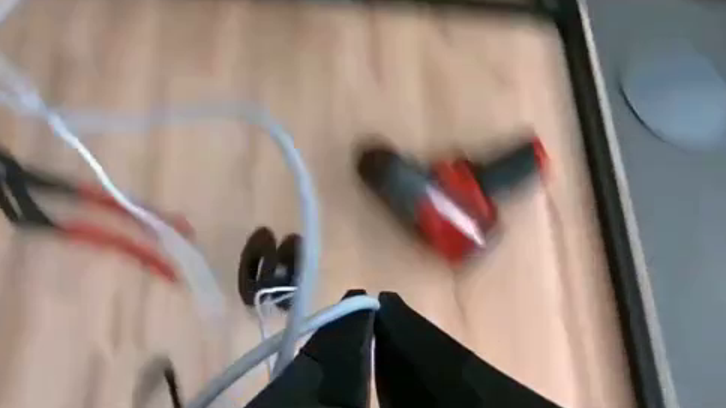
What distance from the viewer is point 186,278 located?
425 mm

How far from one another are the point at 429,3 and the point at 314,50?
0.534 feet

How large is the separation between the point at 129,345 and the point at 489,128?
1.402ft

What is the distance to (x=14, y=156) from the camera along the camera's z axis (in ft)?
1.425

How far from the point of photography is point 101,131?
46.2cm

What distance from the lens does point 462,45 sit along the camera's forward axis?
23.31 inches

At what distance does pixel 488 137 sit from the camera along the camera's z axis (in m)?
0.549

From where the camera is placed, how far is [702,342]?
1.440 m

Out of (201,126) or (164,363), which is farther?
(201,126)

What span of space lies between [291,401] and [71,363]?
16.23 inches

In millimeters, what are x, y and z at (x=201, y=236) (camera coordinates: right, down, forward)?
(-152, 30, 443)

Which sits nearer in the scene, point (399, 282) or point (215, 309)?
point (215, 309)

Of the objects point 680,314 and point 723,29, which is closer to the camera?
point 680,314

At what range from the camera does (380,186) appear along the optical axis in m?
0.465

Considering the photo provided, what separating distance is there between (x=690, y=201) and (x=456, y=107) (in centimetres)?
141.7

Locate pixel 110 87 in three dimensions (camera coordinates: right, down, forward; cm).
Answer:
(-25.9, -11.9, 48.2)

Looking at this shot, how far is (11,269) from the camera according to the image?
397mm
